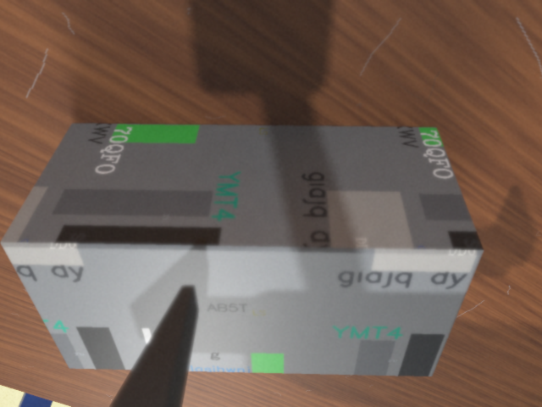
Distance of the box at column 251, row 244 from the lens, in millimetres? 117 mm
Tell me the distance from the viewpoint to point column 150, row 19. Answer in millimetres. 135 mm
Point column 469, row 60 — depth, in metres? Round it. 0.14 m
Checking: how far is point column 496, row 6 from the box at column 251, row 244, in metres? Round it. 0.09 m
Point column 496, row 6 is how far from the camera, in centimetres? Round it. 13 cm
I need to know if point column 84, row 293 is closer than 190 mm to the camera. yes
